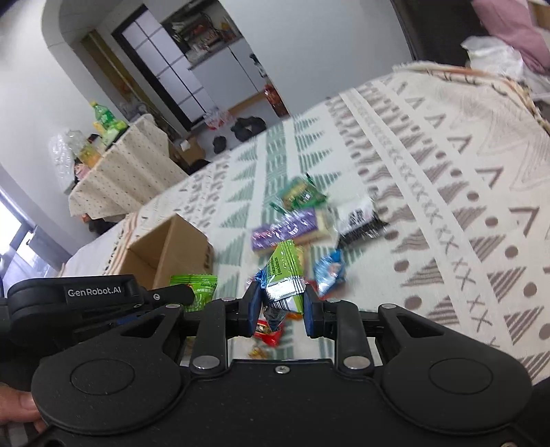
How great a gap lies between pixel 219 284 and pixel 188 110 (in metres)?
3.334

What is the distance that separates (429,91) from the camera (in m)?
0.398

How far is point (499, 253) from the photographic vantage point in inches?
7.39

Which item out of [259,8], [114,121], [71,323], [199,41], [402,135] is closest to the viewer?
[71,323]

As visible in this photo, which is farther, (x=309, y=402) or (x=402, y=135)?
(x=402, y=135)

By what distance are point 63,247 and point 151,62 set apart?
2491mm

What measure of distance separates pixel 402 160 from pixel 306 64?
129.4 cm

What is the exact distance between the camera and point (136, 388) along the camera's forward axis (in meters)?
0.041

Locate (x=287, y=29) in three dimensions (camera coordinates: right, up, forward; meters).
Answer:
(0.033, 1.119, 1.144)

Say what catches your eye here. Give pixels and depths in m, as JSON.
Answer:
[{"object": "small blue packet", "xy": [329, 272], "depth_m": 0.260}]

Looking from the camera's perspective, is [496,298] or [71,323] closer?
[71,323]

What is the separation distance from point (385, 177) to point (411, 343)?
1.069 ft

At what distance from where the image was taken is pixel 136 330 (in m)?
0.070

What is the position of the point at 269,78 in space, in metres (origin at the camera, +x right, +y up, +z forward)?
(-0.076, 0.901, 1.391)

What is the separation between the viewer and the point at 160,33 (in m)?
2.213

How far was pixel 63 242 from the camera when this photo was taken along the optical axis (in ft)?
4.537

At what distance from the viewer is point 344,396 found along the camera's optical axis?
45 millimetres

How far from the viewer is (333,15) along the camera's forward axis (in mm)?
1070
